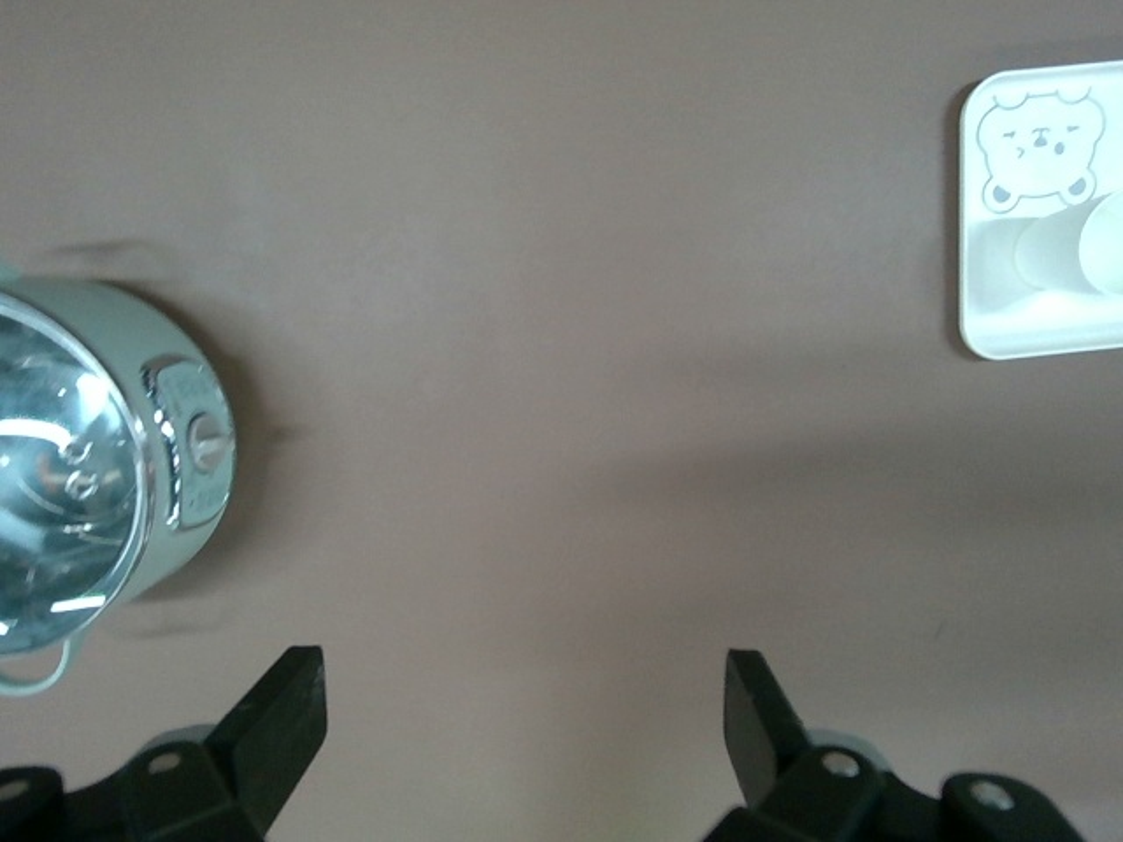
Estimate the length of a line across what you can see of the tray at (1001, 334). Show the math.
Physical span ≈ 22.3 cm
Opposite edges: (1040, 69), (1040, 355)
Span in pixels = 355 - 69 = 286 px
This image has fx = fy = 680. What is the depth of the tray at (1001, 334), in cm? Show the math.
Distance from the camera = focal length × physical span / span in pixels = 680 × 22.3 / 286 = 53.0 cm
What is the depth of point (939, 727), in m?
0.62
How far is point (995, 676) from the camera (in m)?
0.61
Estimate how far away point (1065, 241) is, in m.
0.48
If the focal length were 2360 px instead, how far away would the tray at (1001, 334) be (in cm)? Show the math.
Distance from the camera = focal length × physical span / span in pixels = 2360 × 22.3 / 286 = 184.0 cm
